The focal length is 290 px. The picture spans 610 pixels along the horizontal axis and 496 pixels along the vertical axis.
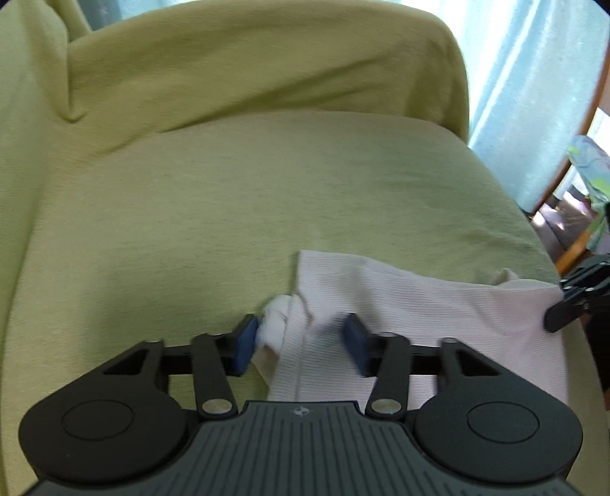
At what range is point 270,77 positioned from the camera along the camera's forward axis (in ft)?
1.05

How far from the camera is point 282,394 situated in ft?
0.43

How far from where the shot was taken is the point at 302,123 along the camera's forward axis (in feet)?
1.10

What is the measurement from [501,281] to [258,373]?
0.612ft

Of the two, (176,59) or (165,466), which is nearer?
(165,466)

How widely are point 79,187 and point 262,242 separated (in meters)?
0.24

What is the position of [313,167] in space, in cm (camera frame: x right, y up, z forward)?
(1.3, 8.9, 26.9)

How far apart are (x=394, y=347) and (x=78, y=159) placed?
412 millimetres

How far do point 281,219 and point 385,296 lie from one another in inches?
4.07

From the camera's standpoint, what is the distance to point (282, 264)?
195 mm

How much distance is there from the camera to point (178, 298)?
174mm

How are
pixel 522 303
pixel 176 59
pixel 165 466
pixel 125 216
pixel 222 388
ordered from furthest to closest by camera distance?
pixel 176 59 → pixel 125 216 → pixel 522 303 → pixel 222 388 → pixel 165 466

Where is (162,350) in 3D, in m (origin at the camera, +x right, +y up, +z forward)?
(-0.050, -0.034, 0.091)

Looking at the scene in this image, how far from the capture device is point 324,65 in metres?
0.32

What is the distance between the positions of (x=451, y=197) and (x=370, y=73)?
0.23 meters

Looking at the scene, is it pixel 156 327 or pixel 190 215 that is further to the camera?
pixel 190 215

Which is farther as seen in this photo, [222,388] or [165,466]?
[222,388]

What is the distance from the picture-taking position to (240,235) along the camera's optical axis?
0.687 feet

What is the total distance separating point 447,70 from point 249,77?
0.984 feet

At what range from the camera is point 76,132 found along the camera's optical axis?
0.27m

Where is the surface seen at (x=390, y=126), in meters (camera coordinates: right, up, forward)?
(0.130, 0.188, 0.357)

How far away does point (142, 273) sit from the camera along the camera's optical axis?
0.603ft

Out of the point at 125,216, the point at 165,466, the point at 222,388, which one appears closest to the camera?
the point at 165,466
